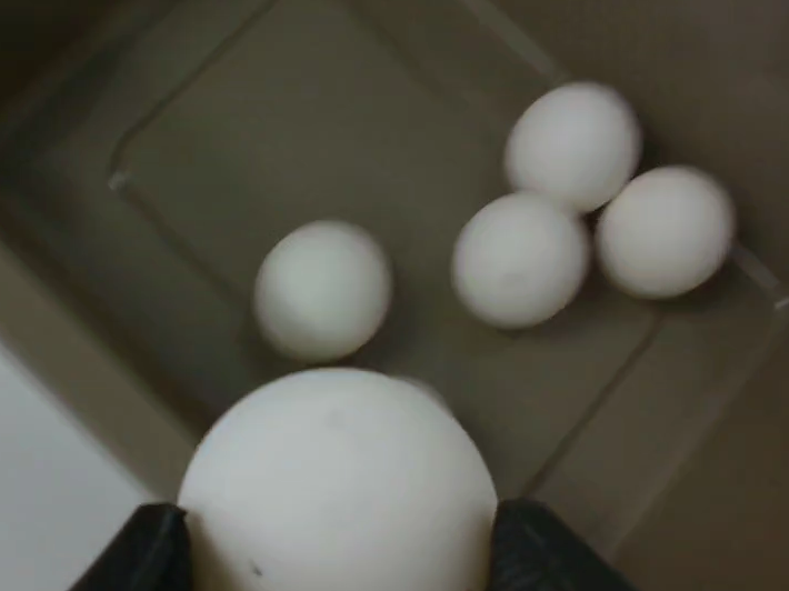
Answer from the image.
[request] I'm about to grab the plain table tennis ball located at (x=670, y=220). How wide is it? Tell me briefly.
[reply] About 4.4 centimeters.
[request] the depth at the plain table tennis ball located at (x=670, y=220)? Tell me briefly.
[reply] 31.1 centimeters from the camera.
